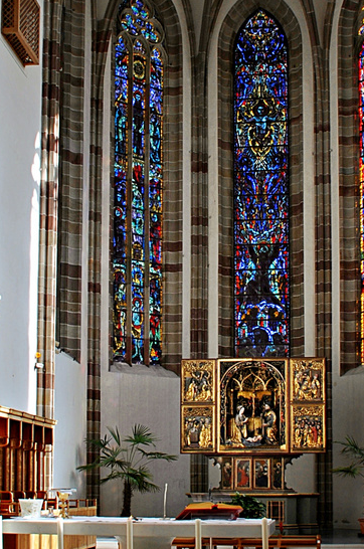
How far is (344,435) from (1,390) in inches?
383

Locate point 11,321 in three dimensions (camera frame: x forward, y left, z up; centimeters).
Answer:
(1682, 257, -70)

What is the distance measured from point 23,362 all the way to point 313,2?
463 inches

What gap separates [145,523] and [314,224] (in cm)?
1719

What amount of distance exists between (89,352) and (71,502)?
15.3ft

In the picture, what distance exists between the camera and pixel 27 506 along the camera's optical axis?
10383 mm

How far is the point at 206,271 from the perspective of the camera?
974 inches

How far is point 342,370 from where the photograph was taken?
23706 mm

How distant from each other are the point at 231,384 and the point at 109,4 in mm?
8179

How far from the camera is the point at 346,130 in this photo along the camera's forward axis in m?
24.3

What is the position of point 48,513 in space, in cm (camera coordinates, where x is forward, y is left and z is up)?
(1121, 133, -239)

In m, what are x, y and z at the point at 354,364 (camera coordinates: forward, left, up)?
(23.62, -3.69, -1.92)

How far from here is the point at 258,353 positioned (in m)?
24.9

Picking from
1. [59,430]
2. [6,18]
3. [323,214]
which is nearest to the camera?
[6,18]

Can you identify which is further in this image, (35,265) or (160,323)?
(160,323)

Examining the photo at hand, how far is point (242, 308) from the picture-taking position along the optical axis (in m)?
25.1

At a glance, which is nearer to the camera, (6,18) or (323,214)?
(6,18)

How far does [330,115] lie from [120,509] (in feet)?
31.8

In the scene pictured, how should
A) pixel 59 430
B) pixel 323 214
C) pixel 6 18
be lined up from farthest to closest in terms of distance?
pixel 323 214 > pixel 59 430 > pixel 6 18

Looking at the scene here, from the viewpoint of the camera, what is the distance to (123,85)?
2436 centimetres

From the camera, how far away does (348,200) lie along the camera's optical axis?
24171 mm

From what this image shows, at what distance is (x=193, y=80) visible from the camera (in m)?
25.4
